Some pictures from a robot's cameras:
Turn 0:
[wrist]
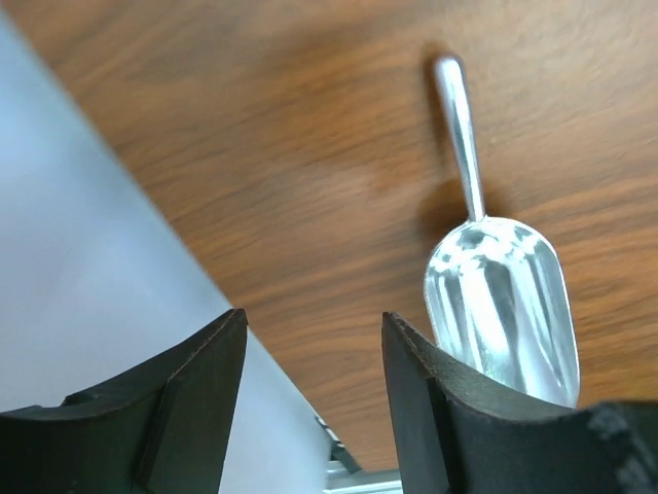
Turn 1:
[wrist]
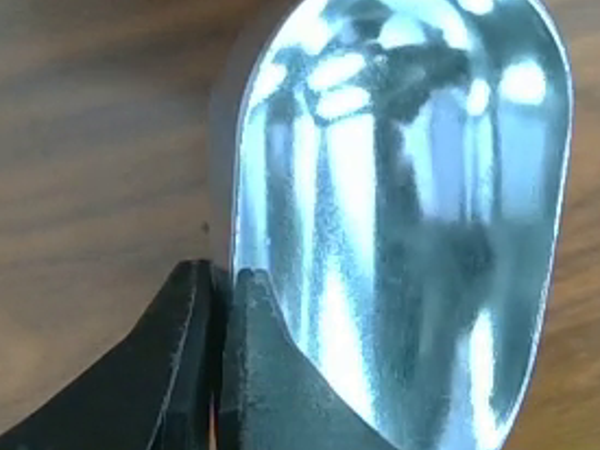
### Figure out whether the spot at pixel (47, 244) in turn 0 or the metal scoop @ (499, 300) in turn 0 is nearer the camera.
the spot at pixel (47, 244) in turn 0

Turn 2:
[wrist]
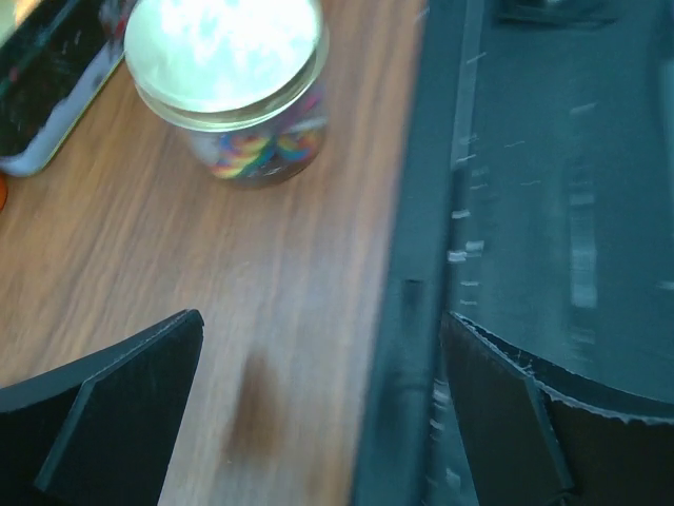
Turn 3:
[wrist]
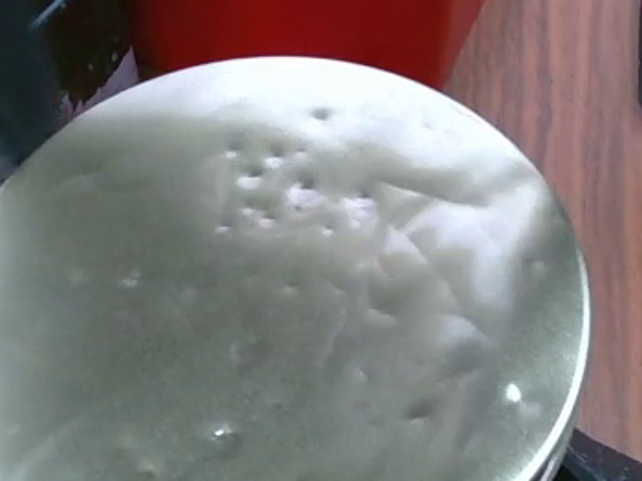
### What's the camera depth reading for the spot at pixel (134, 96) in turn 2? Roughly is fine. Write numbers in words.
two hundred fifty millimetres

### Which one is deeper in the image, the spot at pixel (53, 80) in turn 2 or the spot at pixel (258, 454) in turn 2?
the spot at pixel (53, 80) in turn 2

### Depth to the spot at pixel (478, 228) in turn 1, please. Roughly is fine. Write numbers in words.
one hundred fifty-three millimetres

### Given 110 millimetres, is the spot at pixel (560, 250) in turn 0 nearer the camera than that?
no

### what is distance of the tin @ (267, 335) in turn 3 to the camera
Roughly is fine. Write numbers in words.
eighty-six millimetres

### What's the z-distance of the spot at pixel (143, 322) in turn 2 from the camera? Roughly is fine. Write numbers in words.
one hundred ninety-nine millimetres

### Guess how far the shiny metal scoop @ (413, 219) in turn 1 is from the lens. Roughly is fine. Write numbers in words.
one hundred fifty-four millimetres

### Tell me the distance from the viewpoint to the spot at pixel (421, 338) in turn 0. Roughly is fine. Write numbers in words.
one hundred eleven millimetres

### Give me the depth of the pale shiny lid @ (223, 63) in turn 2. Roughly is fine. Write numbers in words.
one hundred sixty-eight millimetres

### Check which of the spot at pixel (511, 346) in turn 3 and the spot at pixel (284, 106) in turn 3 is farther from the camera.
the spot at pixel (284, 106) in turn 3

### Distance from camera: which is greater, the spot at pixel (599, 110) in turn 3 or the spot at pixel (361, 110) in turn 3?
the spot at pixel (599, 110) in turn 3

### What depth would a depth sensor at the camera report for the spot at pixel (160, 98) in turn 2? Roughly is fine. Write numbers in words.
one hundred sixty-five millimetres

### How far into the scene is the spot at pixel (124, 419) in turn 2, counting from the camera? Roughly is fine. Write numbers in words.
ninety-five millimetres

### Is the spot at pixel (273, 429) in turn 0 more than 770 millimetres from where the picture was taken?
no

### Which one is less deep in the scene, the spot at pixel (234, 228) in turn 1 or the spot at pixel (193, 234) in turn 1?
the spot at pixel (234, 228) in turn 1

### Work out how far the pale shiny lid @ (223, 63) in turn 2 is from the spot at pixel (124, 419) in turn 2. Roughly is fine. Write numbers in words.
one hundred thirty-eight millimetres

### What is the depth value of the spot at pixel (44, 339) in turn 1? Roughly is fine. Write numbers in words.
two hundred seventeen millimetres

